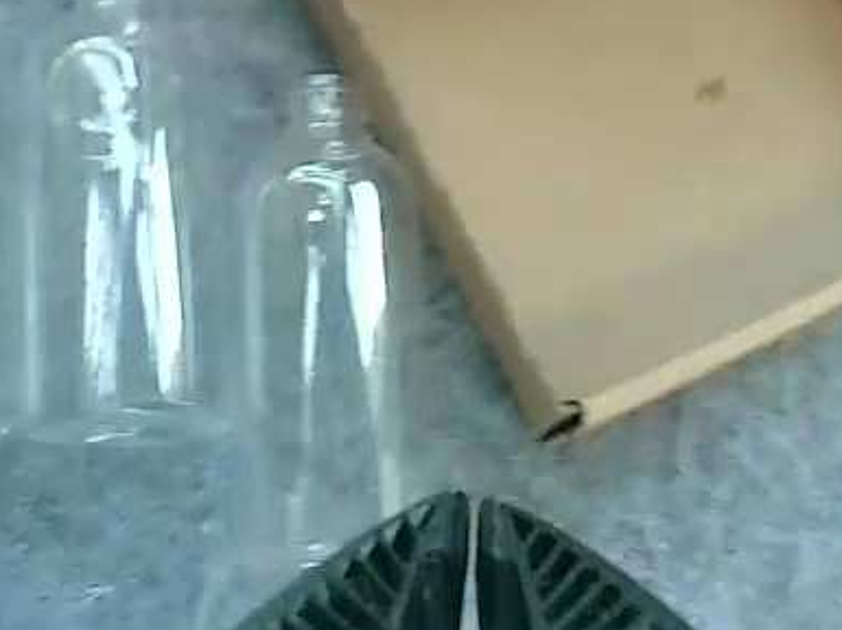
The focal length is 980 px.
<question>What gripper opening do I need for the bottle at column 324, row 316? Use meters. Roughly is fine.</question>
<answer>Approximately 0.04 meters.</answer>
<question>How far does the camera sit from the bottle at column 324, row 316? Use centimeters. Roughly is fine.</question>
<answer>The camera is 24 centimeters from the bottle at column 324, row 316.</answer>
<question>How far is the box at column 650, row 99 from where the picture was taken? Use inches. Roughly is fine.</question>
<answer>About 11 inches.</answer>
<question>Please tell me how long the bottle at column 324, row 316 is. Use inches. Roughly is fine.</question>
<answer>5 inches end to end.</answer>
